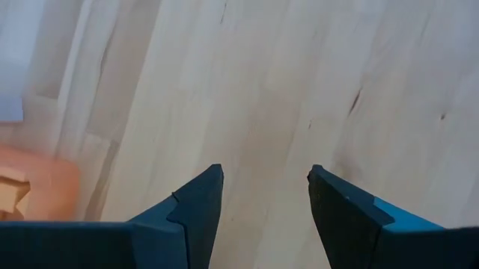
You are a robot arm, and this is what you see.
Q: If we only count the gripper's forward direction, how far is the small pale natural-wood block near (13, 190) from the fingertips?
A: roughly 13.2 centimetres
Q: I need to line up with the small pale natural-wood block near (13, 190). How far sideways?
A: left 26.2 centimetres
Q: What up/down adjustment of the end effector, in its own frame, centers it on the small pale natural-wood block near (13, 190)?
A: down 9.0 centimetres
